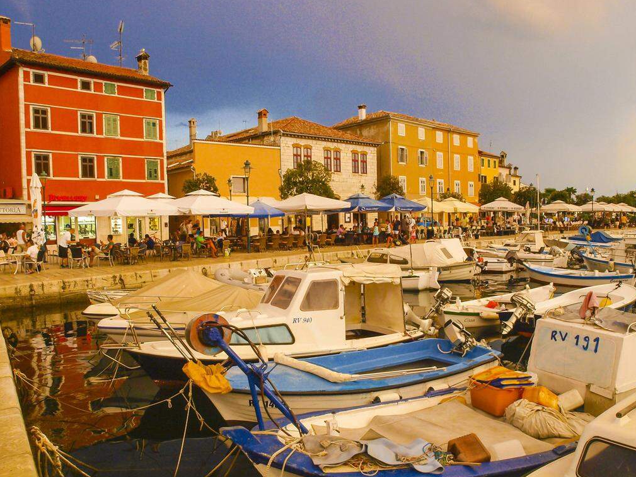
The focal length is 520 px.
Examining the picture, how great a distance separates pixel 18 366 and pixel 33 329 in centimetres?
450

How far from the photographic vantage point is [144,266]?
23.6 meters

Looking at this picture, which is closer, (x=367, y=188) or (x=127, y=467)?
(x=127, y=467)

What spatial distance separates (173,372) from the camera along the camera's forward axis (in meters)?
9.66

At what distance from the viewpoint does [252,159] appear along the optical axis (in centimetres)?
4049

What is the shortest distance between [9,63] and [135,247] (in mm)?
18175

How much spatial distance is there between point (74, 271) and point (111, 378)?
1246 cm

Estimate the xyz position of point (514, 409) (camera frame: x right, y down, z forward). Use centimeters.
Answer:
(233, 203, 604)

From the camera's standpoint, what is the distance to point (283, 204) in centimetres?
2922

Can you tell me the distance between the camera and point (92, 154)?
1404 inches

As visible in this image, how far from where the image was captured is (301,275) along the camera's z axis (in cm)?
968

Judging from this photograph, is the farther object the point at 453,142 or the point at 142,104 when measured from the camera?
the point at 453,142

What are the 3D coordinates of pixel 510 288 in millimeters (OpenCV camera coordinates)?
(9201, 2412, 24483)

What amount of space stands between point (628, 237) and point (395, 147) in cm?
2535

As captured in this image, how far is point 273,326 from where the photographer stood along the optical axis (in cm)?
949

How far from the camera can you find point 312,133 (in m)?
43.8

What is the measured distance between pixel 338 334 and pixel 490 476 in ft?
15.8

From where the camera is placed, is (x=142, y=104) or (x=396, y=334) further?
(x=142, y=104)

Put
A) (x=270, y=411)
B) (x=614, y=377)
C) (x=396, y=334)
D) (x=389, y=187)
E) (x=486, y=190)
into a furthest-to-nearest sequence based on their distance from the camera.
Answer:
(x=486, y=190), (x=389, y=187), (x=396, y=334), (x=270, y=411), (x=614, y=377)

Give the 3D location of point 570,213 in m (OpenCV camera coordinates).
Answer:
(37.74, -3.67, 76.30)

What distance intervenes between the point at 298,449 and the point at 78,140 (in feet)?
114

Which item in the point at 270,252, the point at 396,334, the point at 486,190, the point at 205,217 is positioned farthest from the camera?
the point at 486,190

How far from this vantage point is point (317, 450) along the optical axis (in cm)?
528
